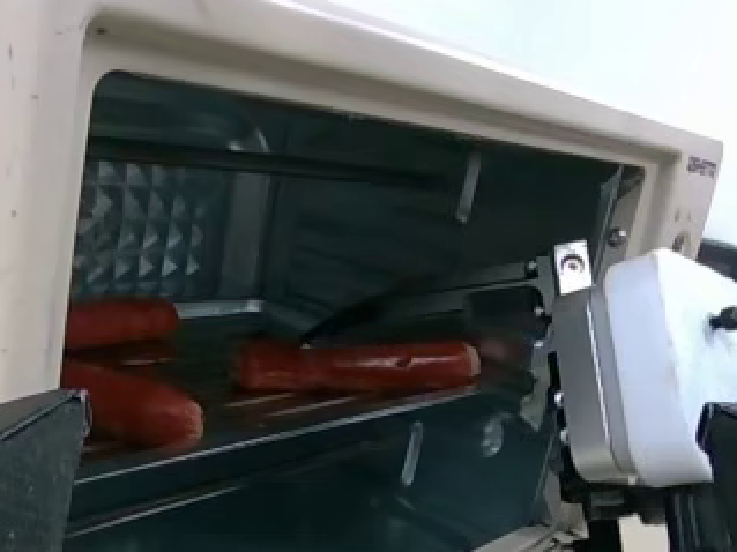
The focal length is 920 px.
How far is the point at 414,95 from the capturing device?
21.0cm

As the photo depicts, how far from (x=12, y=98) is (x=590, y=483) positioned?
157 millimetres

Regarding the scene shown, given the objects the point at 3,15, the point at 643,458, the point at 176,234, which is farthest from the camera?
the point at 176,234

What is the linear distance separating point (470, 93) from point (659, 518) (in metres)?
0.119

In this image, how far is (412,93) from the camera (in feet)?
0.685

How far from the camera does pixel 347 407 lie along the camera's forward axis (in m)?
0.355

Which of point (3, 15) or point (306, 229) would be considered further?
point (306, 229)

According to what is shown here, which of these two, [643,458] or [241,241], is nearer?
[643,458]

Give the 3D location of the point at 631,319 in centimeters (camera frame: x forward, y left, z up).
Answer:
(21.1, -6.0, -1.0)

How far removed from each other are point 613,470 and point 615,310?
0.122 feet

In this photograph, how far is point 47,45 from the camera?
5.53 inches

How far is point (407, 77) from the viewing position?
20.3 cm

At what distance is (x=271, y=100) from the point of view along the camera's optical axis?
0.607ft

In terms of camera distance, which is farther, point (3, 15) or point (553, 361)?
point (553, 361)

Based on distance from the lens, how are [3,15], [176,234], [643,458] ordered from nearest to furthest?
[3,15] → [643,458] → [176,234]

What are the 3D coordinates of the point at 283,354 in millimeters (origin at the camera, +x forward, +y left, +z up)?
(378, 36, -33)

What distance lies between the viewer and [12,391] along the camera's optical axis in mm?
145

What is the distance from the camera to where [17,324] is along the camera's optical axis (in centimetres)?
14.6

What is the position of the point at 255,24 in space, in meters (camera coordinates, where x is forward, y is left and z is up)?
(0.165, 0.020, 0.044)

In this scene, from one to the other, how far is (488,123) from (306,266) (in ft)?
0.943

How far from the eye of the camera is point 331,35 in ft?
0.597

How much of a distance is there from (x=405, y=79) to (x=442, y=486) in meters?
0.268

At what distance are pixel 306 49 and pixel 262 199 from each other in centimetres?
32.1
